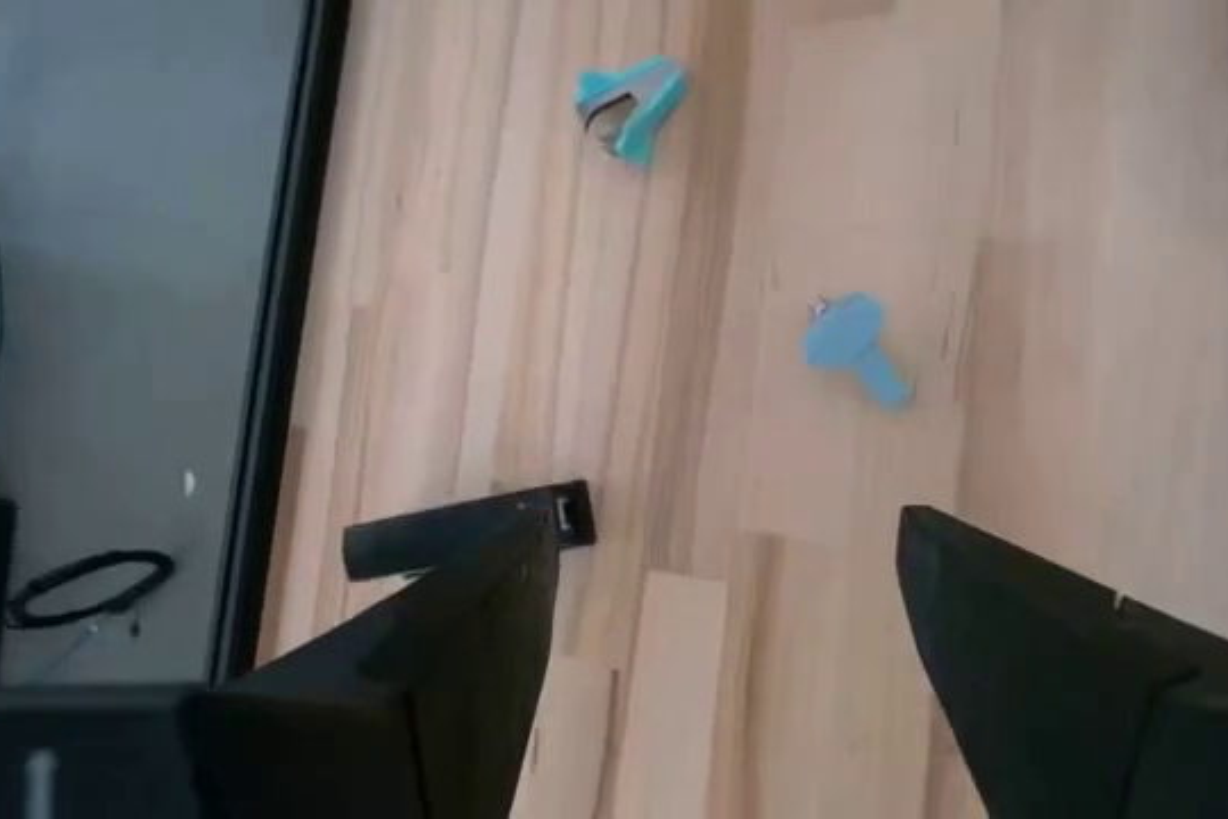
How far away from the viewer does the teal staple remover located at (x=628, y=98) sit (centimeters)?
~37.3 centimeters

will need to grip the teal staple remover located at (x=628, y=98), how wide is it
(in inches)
~1.9 inches

